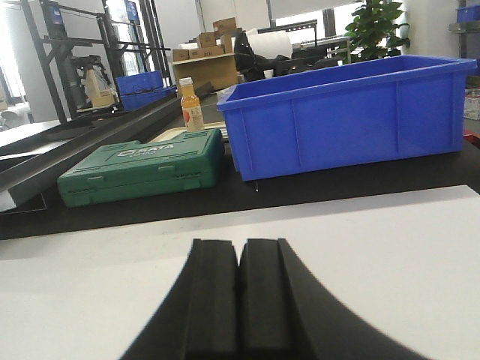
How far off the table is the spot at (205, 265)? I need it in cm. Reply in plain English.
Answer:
Its height is 25.7 cm.
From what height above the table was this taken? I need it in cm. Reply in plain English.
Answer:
The camera is at 31.2 cm.
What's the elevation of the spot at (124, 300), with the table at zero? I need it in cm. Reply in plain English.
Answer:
Its height is 0.0 cm.
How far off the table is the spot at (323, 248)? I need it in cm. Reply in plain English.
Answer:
It's 0.0 cm up.
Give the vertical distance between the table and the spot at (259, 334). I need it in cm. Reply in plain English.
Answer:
Its height is 25.2 cm.
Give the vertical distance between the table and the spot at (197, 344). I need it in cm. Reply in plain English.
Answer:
It's 25.7 cm up.
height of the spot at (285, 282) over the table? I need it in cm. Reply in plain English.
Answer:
Its height is 25.2 cm.
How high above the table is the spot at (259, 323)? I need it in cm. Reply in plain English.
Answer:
Its height is 25.3 cm.
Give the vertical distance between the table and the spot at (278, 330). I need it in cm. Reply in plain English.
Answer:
Its height is 25.1 cm.
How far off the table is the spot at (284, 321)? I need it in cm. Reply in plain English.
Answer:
It's 25.1 cm up.
